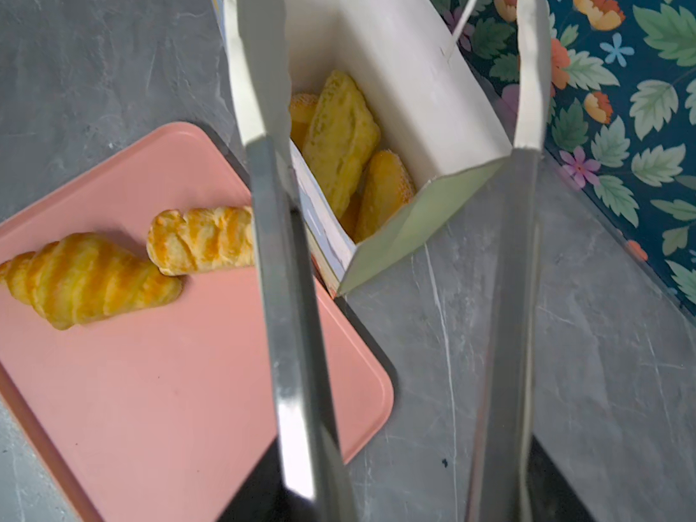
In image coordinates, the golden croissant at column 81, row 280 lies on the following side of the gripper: left.
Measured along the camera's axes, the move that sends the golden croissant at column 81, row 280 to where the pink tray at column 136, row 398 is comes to 35 millimeters to the right, 108 millimeters down and 23 millimeters forward.
